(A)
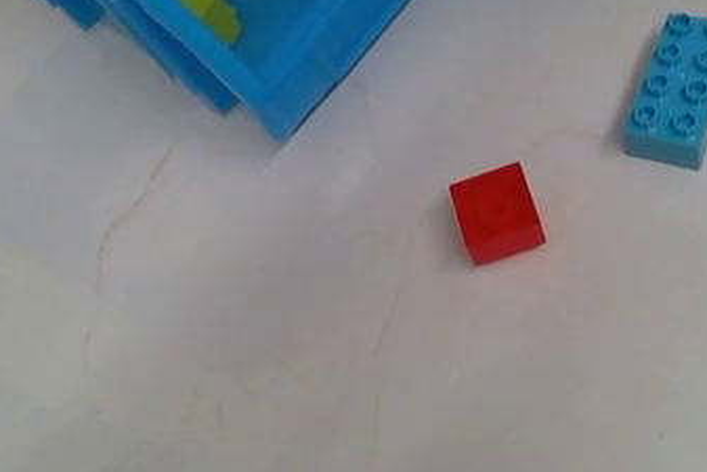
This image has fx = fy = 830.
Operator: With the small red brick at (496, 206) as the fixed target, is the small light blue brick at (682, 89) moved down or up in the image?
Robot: down
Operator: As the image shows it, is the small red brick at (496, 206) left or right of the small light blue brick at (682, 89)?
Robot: left
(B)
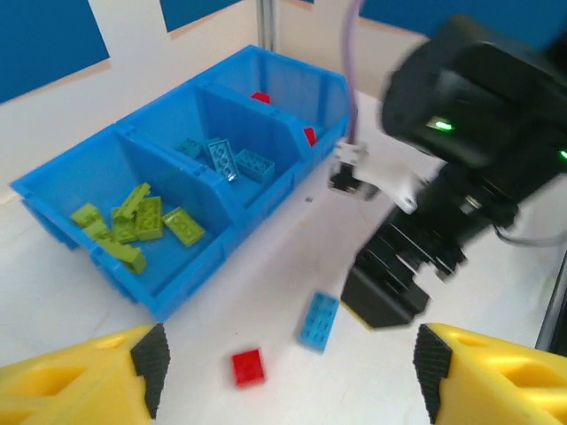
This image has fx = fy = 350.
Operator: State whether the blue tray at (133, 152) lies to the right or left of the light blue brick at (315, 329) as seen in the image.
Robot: left
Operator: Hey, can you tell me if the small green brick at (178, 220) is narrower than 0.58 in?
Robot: nope
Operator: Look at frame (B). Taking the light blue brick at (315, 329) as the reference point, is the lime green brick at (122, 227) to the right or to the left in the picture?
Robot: left
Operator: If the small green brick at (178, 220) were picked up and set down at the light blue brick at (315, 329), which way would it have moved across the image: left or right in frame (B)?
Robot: right
